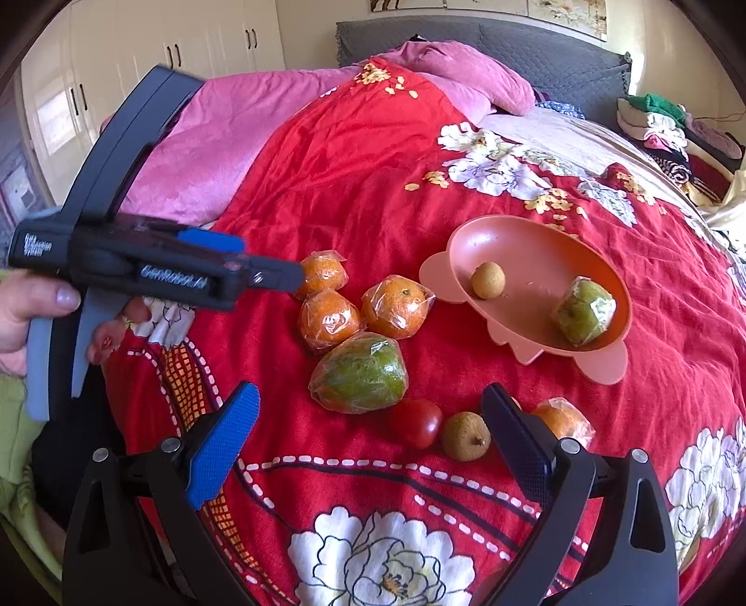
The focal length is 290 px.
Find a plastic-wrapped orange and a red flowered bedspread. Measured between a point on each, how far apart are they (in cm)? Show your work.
Plastic-wrapped orange: at (327, 320), depth ≈ 16.8 cm
Red flowered bedspread: at (325, 512), depth ≈ 11.5 cm
Difference in the image plane ≈ 9.5 cm
Depth difference = 16.8 − 11.5 = 5.3 cm
Straight-line distance = √(difference in the image plane² + depth difference²) = √(9.5² + 5.3²) = 10.9 cm
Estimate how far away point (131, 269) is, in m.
0.081
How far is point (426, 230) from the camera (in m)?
0.248
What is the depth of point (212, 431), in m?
0.076
